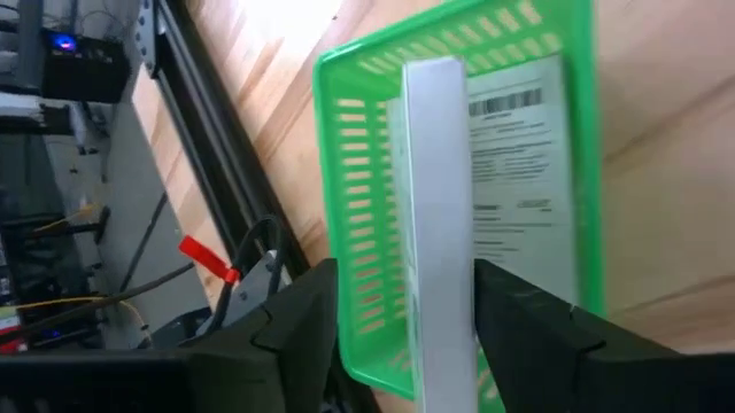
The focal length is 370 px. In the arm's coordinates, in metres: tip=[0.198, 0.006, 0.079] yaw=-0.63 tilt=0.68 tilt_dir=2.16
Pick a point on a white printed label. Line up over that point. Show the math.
White printed label: pixel (516, 172)
Where the gripper would land: (485, 238)
Gap right in the picture: about 0.012 m
Gap up in the picture: about 0.028 m
Picture right, in the arm's axes = (cos(yaw), sin(yaw)) = (cos(-0.63), sin(-0.63)) = (0.808, -0.589)
Picture up, in the arm's axes = (-sin(yaw), cos(yaw)) = (0.589, 0.808)
Move = gap right * picture right + gap up * picture up = 0.012 * (0.808, -0.589) + 0.028 * (0.589, 0.808) = (0.026, 0.016) m
New position = tip + move = (0.198, 0.006) + (0.026, 0.016) = (0.224, 0.022) m
Distance to move = sqrt(0.026^2 + 0.016^2) = 0.031 m
Lined up before the move (within 0.02 m)? 0.031 >= 0.02, so no
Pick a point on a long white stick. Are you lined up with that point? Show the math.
Long white stick: pixel (436, 230)
Where the gripper would land: (485, 238)
Gap right in the picture: about 0.015 m, after correcting for the viewing angle (in raw pixels, the point is left of the landing spot)
Gap up in the picture: about 0.016 m
Picture right, in the arm's axes = (cos(yaw), sin(yaw)) = (cos(-0.63), sin(-0.63)) = (0.808, -0.589)
Picture up, in the arm's axes = (-sin(yaw), cos(yaw)) = (0.589, 0.808)
Move = gap right * picture right + gap up * picture up = 0.015 * (0.808, -0.589) + 0.016 * (0.589, 0.808) = (0.022, 0.004) m
New position = tip + move = (0.198, 0.006) + (0.022, 0.004) = (0.220, 0.010) m
Distance to move = sqrt(0.022^2 + 0.004^2) = 0.022 m
Lined up (within 0.02 m)? 0.022 >= 0.02, so no
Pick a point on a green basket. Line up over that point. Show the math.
Green basket: pixel (369, 207)
Where the gripper would land: (485, 238)
Gap right in the picture: about -0.058 m
Gap up in the picture: about 0.010 m
Picture right, in the arm's axes = (cos(yaw), sin(yaw)) = (cos(-0.63), sin(-0.63)) = (0.808, -0.589)
Picture up, in the arm's axes = (-sin(yaw), cos(yaw)) = (0.589, 0.808)
Move = gap right * picture right + gap up * picture up = -0.058 * (0.808, -0.589) + 0.010 * (0.589, 0.808) = (-0.041, 0.042) m
New position = tip + move = (0.198, 0.006) + (-0.041, 0.042) = (0.157, 0.048) m
Distance to move = sqrt((-0.041)^2 + 0.042^2) = 0.059 m
Lined up before the move (within 0.02 m)? 0.059 >= 0.02, so no
